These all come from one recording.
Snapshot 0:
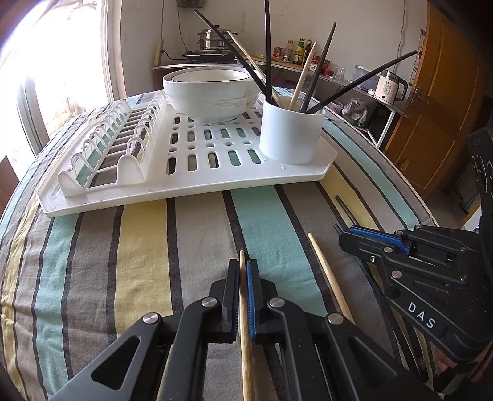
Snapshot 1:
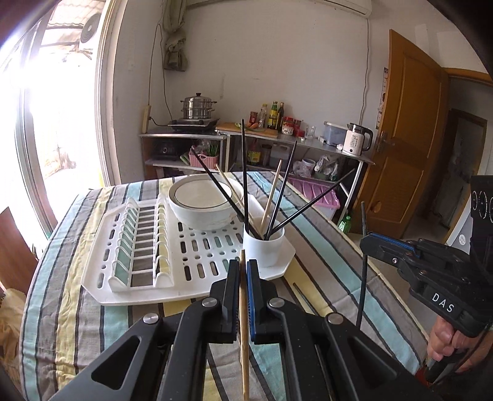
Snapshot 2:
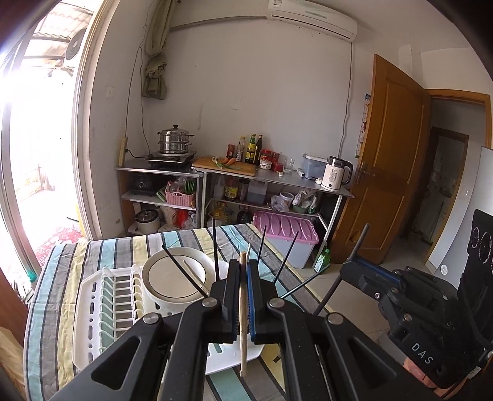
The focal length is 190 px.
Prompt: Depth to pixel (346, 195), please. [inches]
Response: 48.9 in

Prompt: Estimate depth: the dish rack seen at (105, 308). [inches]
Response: 11.2 in

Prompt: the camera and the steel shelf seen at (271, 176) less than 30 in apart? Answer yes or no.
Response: No

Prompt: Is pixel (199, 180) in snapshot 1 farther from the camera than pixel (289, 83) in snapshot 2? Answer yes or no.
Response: No

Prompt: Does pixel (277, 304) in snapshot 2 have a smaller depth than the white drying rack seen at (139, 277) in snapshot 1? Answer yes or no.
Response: Yes

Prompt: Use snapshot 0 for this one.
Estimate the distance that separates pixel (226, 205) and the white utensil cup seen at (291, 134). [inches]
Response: 3.7 in

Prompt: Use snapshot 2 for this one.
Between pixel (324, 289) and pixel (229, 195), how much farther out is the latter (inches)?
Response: 10.5 in

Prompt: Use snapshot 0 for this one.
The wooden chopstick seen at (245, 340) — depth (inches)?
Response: 3.8 in

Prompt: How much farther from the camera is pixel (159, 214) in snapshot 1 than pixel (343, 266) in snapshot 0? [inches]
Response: 10.4 in

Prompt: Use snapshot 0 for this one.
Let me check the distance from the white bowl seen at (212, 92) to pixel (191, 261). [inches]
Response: 7.5 in

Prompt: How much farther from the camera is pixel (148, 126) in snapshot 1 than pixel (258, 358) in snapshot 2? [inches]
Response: 41.5 in

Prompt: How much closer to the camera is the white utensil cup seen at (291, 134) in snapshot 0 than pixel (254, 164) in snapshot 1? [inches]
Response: 58.2 in

